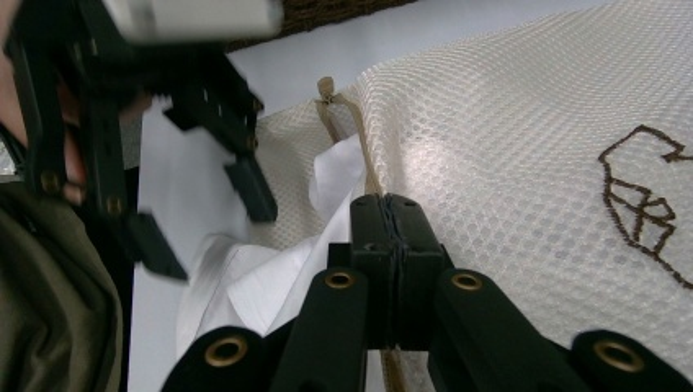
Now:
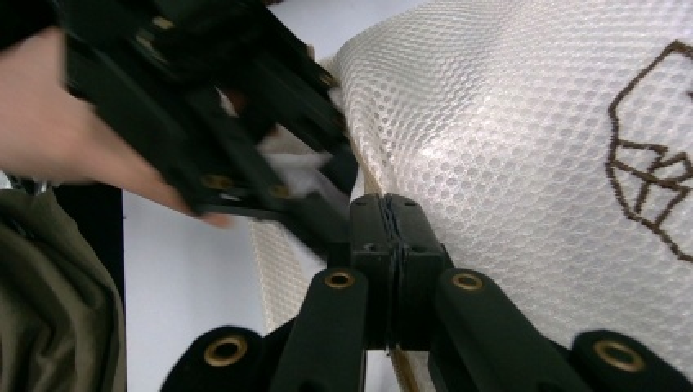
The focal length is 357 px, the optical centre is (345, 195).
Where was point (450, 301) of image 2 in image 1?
on the gripper
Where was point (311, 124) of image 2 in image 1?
moved
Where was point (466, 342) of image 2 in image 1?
on the gripper
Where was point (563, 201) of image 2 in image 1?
[575, 277]
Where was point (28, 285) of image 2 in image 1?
[31, 282]
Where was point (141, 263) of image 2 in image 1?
[151, 279]
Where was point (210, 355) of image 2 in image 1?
on the gripper
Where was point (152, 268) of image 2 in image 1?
[162, 286]
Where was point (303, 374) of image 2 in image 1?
on the gripper
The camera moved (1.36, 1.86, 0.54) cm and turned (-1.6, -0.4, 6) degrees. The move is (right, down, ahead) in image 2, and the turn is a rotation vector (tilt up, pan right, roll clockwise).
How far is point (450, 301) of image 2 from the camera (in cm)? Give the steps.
Same point in image 1: it moves with the camera, so can't triangulate
Estimated depth ~ 6.6 cm
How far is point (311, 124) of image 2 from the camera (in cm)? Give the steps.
Same point in image 1: it moved, so can't triangulate
Estimated depth ~ 16.3 cm
